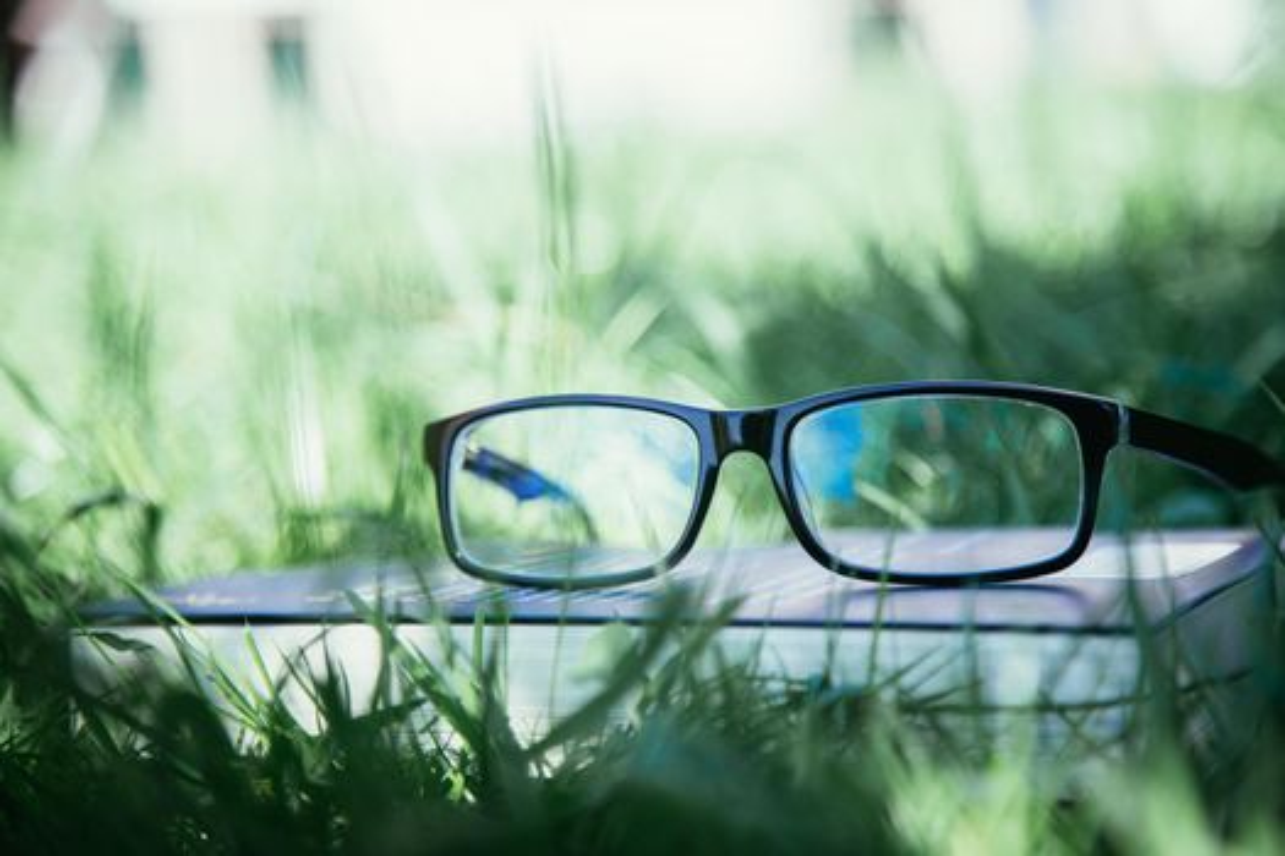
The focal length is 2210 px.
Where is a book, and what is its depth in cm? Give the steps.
Location: (759, 629)
Edges: (74, 639), (1269, 610)
Size in the image = √((1269 − 74)² + (639 − 610)²) = 1195 px
Actual size ≈ 23.5 cm
Depth = focal length × actual size / size in the image = 2210 × 23.5 / 1195 = 43.5 cm
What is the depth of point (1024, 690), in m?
0.405
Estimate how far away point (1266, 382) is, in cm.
62.9
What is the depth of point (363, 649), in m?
0.451
